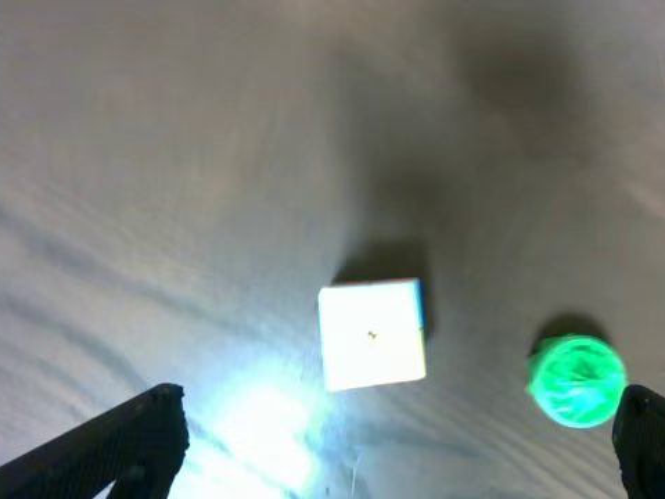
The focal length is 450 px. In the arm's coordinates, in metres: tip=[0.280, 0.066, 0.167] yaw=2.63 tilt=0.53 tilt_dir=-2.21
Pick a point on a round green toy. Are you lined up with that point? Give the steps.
Round green toy: pixel (577, 368)
Going straight down, the gripper lands at: (372, 335)
Gap right in the picture ≈ 0.119 m
Gap up in the picture ≈ -0.022 m
Picture right, in the arm's axes = (cos(yaw), sin(yaw)) = (cos(2.63), sin(2.63)) = (-0.872, 0.490)
Picture up, in the arm's axes = (-sin(yaw), cos(yaw)) = (-0.490, -0.872)
Move = gap right × picture right + gap up × picture up = 0.119 × (-0.872, 0.490) + (-0.022) × (-0.490, -0.872) = (-0.093, 0.077) m
New position = tip + move = (0.280, 0.066) + (-0.093, 0.077) = (0.187, 0.143) m
Distance to move = √((-0.093)² + 0.077²) = 0.121 m
Lined up (within 0.02 m)? 0.121 ≥ 0.02, so no
